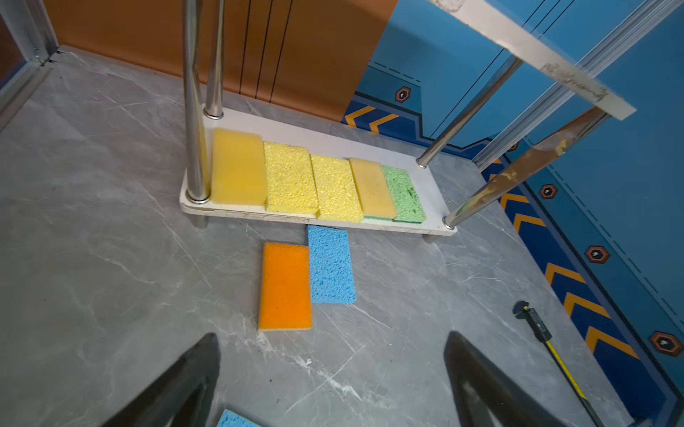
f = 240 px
For the green sponge at (404, 196), the stationary target, which direction must the pale tan sponge at (238, 168) be moved horizontally in the image? -> right
Is the smooth yellow sponge at (376, 200) located at a straight-line distance greater than 100 millimeters from the gripper's fingertips? -> yes
